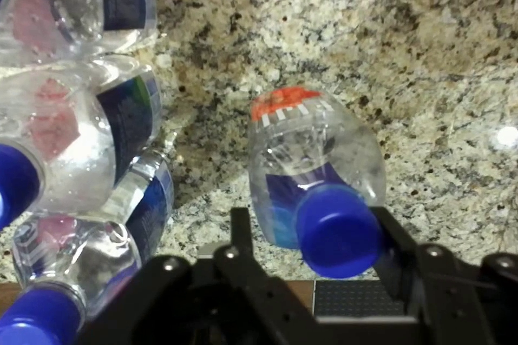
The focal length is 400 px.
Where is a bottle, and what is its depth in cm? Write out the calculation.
Location: (63, 123)
Endpoints: (26, 72), (58, 212)
Size in the image = √((58 - 26)² + (212 - 72)²) = 144 px
Actual size ≈ 6.4 cm
Depth = focal length · actual size / size in the image = 400 · 6.4 / 144 = 17.8 cm
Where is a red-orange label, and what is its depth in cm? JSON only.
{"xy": [284, 98], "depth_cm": 24.4}
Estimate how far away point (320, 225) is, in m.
0.139
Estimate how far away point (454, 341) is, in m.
0.078
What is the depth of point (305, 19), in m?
0.276
